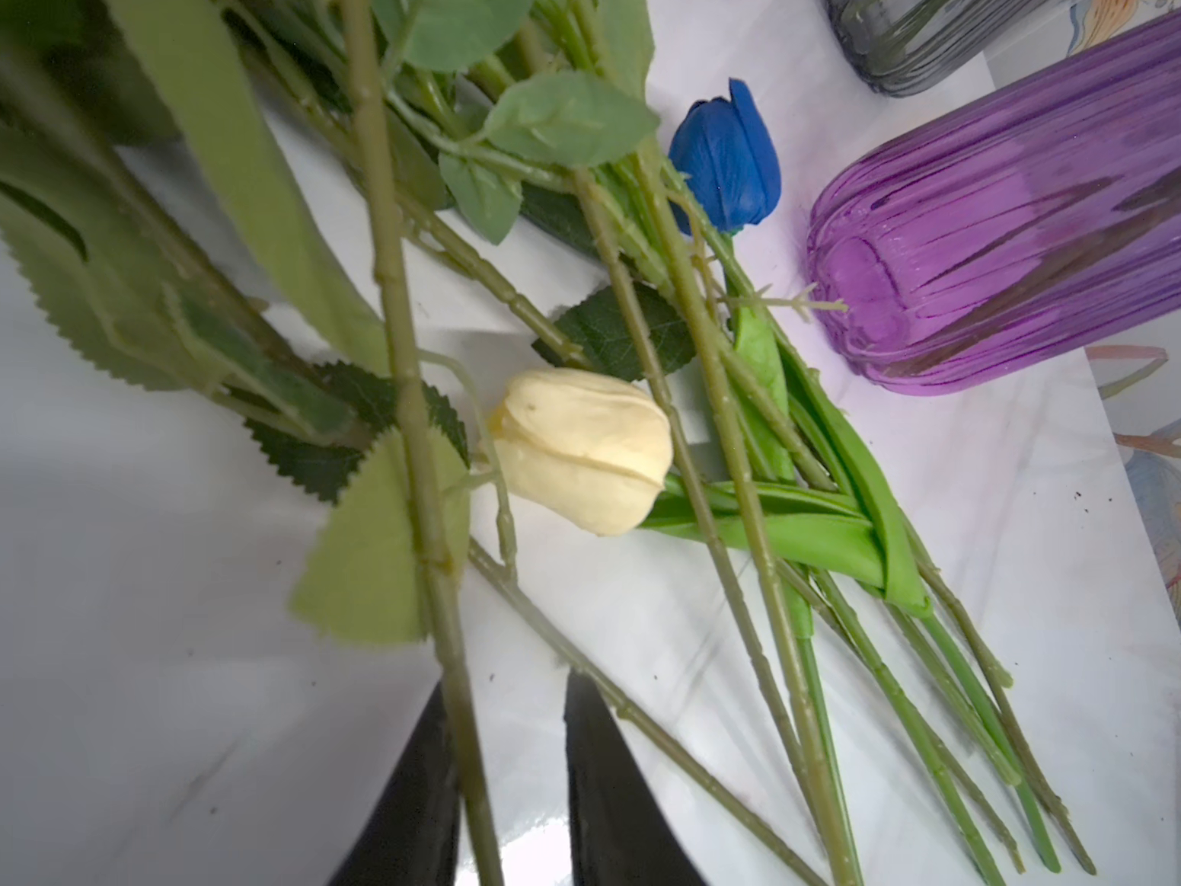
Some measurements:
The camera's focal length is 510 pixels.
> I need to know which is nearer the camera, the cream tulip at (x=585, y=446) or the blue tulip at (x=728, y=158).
The cream tulip
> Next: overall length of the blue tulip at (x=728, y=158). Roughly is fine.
0.04 metres
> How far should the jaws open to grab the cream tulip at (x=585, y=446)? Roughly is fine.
0.04 metres
